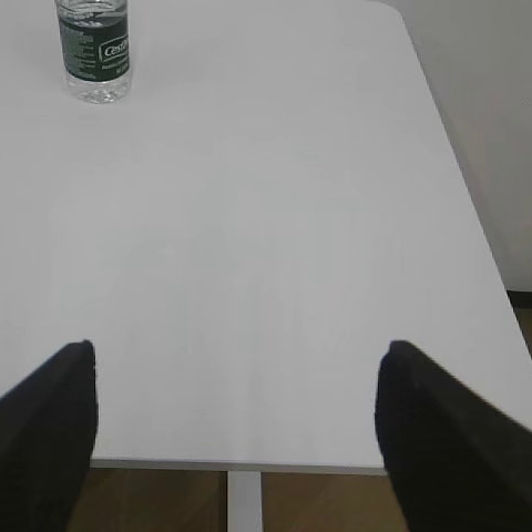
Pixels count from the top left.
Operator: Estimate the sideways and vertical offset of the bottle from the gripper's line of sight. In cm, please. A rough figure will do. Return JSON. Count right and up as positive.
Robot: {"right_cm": -11, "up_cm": 5}
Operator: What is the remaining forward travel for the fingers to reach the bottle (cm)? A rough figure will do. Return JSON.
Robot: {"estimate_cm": 39}
